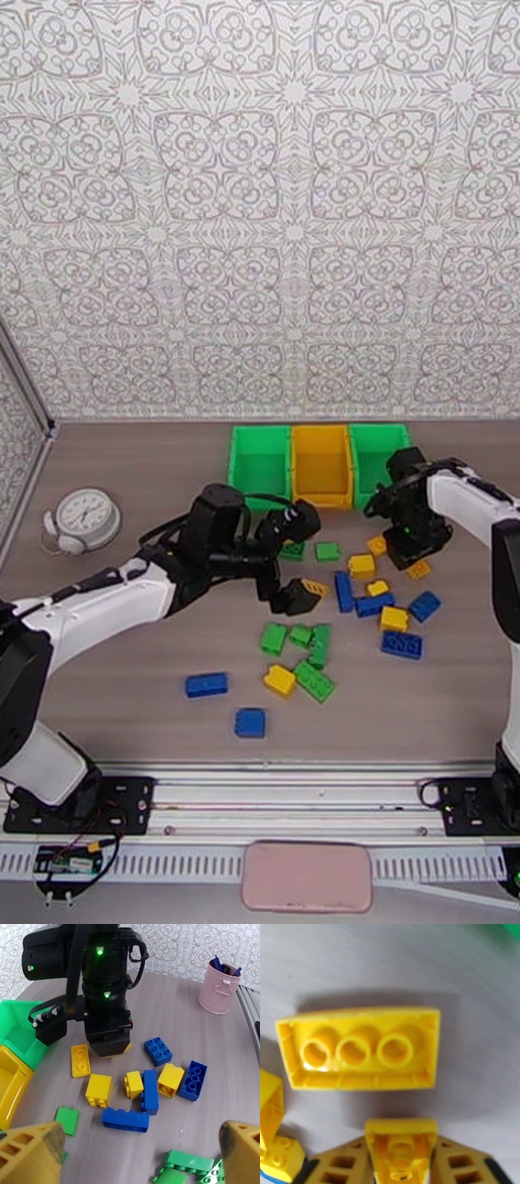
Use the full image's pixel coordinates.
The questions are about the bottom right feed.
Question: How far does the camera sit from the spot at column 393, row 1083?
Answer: 72 mm.

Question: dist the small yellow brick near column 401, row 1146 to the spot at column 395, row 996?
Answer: 68 mm.

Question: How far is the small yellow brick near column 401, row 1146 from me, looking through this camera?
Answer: 78 mm.

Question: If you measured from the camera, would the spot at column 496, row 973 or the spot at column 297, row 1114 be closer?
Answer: The spot at column 496, row 973.

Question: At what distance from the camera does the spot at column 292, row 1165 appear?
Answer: 89 mm.

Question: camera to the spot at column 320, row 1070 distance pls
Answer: 76 mm.

